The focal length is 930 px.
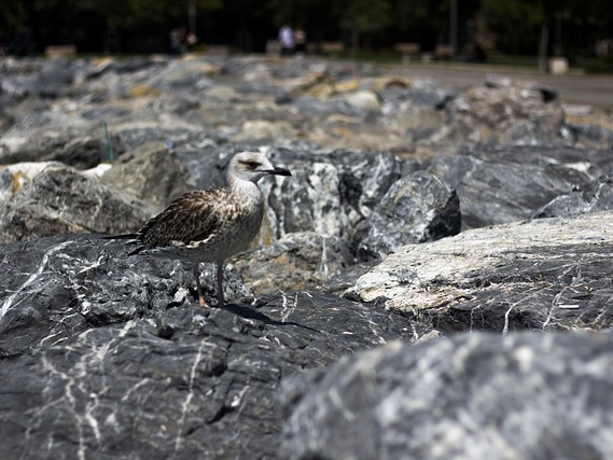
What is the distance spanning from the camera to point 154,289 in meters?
6.57

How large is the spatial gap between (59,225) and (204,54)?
42.5m

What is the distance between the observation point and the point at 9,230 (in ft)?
27.2

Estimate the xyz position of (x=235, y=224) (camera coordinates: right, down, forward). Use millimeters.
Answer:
(-432, -33, 5642)

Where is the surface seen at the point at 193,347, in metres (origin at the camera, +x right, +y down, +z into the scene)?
(-0.59, 0.62, 4.89)

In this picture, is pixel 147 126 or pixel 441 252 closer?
pixel 441 252

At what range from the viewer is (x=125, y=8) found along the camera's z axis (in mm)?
63488

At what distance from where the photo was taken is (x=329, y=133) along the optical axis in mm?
16374

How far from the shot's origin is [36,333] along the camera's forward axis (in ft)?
20.1

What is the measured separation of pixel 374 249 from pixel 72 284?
3113mm

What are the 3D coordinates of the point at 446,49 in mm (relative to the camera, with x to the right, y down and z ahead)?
(8666, -11199, 57434)

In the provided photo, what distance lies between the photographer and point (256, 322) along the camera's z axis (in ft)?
18.0

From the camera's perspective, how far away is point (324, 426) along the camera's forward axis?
10.1ft

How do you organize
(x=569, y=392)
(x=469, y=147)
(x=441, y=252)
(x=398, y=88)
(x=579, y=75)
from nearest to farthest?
(x=569, y=392) → (x=441, y=252) → (x=469, y=147) → (x=398, y=88) → (x=579, y=75)

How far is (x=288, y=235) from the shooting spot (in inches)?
335

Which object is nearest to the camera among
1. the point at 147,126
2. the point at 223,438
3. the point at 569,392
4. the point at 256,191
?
the point at 569,392

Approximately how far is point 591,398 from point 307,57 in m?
48.6

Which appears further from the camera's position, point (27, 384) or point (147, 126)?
point (147, 126)

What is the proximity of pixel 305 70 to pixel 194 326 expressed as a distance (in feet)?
94.0

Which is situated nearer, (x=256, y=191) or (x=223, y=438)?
(x=223, y=438)

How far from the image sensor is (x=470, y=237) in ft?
26.0

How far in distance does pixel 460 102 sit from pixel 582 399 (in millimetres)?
15133

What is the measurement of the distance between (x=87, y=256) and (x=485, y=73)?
32.6 meters
